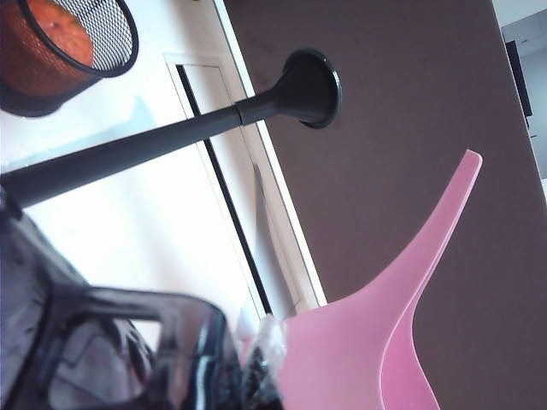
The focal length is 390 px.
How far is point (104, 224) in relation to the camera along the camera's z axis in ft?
1.171

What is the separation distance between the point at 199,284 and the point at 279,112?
0.821ft

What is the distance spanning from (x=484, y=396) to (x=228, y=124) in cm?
54.2

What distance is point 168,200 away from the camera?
42.7 centimetres

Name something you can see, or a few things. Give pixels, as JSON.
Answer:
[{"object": "cup", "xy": [103, 350]}]

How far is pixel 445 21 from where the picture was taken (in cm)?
44.2

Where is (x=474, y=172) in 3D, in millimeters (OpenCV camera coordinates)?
(168, -27, 334)

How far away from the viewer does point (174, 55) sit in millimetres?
489

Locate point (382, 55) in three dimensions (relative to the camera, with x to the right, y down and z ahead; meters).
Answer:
(0.130, -0.185, 0.486)

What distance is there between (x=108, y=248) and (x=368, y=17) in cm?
40.0

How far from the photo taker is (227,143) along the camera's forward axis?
53.9 cm

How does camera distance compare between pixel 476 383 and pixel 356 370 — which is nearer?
pixel 356 370

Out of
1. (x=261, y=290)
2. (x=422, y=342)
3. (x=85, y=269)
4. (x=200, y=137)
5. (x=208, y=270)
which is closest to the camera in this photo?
(x=200, y=137)

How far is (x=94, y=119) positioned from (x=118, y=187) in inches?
2.70

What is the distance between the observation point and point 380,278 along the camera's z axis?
0.379 meters

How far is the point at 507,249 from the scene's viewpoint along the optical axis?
0.479 m

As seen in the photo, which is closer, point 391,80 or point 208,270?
point 208,270

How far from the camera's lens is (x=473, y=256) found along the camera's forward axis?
501mm
